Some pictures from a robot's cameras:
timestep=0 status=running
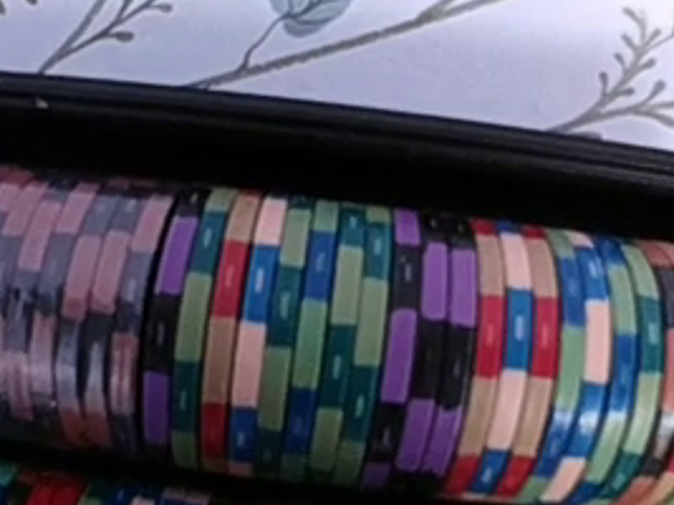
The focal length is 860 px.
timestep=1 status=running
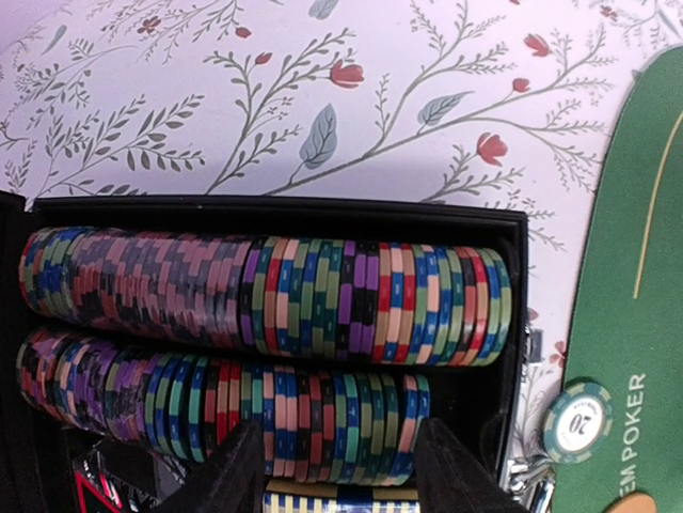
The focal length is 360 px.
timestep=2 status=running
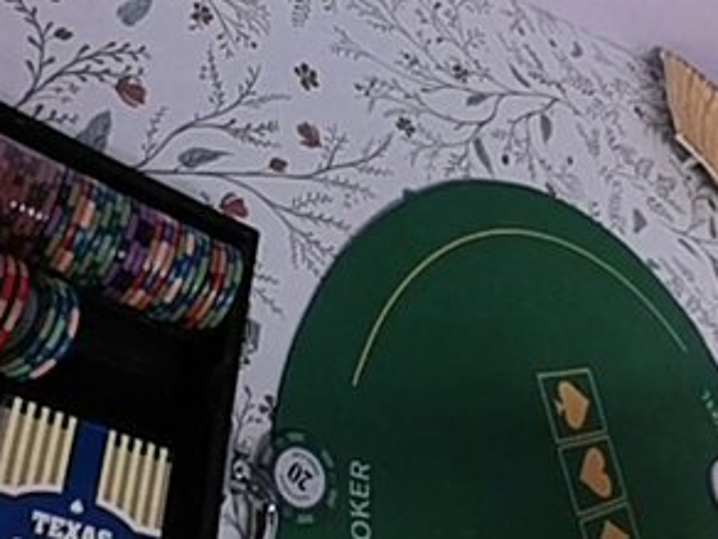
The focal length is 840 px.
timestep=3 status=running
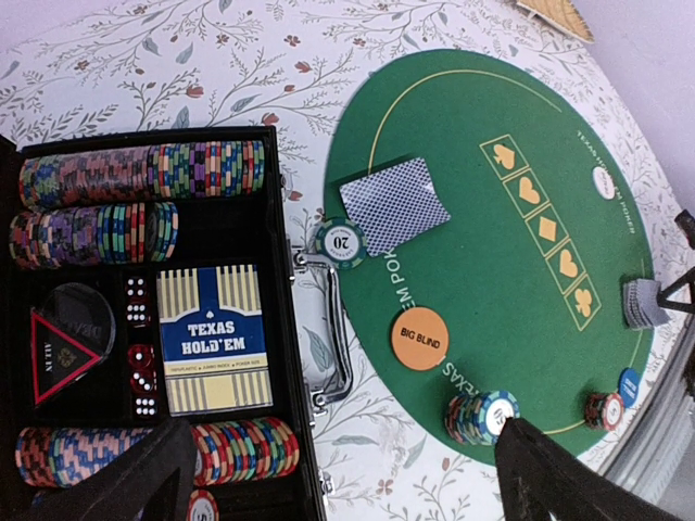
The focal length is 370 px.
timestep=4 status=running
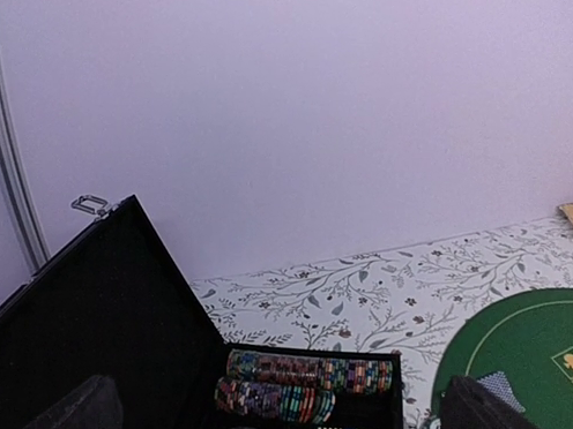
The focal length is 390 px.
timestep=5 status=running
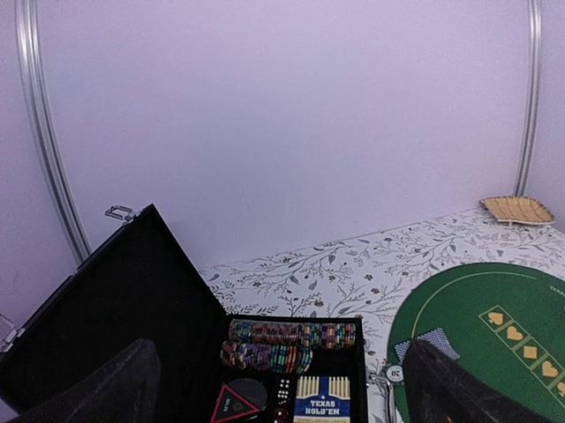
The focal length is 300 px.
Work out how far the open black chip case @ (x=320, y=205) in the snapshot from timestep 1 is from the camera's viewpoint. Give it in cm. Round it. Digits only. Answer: 11
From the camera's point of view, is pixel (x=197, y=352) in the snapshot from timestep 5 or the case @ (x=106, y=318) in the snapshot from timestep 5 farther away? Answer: pixel (x=197, y=352) in the snapshot from timestep 5
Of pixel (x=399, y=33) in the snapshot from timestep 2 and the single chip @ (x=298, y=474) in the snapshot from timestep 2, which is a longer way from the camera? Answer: pixel (x=399, y=33) in the snapshot from timestep 2
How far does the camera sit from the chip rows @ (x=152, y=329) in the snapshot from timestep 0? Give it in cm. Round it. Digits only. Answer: 10
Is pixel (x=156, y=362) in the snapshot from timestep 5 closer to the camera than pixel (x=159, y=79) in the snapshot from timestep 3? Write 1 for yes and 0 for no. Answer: 1
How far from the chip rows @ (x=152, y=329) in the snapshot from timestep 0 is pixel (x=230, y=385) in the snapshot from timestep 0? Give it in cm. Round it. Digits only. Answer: 1
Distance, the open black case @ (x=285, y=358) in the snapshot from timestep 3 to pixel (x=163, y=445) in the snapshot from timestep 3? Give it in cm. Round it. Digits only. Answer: 14
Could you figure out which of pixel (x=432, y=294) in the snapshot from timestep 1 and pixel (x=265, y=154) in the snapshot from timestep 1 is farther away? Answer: pixel (x=265, y=154) in the snapshot from timestep 1
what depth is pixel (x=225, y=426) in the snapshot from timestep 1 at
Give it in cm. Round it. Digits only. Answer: 10
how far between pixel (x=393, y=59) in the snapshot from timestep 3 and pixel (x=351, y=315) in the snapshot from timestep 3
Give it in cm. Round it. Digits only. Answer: 28
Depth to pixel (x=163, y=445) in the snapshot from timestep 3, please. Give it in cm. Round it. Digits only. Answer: 8
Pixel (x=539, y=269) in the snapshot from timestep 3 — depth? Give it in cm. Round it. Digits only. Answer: 33
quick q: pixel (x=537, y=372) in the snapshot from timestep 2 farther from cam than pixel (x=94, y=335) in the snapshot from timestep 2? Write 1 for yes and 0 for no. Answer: 1
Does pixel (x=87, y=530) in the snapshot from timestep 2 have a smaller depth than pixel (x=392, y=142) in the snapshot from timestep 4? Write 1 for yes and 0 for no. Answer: 1
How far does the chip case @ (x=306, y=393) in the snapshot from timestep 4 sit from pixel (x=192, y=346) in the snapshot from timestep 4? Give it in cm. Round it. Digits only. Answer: 13
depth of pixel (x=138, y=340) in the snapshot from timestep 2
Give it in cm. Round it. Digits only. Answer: 32
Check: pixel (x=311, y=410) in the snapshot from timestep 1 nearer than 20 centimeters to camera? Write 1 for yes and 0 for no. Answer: 1
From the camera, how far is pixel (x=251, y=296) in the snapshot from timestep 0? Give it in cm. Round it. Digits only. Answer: 10
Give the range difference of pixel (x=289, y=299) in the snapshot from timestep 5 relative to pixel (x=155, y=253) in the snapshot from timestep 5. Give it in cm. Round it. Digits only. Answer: 16
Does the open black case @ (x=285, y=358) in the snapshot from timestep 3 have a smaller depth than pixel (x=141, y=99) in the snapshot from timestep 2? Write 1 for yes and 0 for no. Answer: 1
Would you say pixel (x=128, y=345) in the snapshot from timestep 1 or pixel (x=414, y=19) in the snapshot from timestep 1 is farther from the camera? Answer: pixel (x=414, y=19) in the snapshot from timestep 1
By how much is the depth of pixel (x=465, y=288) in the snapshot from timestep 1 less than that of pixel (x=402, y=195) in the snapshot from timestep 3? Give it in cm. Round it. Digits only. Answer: 21
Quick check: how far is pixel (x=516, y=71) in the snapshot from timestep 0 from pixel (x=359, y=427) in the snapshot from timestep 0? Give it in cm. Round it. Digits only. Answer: 8
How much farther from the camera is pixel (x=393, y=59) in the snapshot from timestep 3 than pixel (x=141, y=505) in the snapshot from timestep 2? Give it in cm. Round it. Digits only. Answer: 8
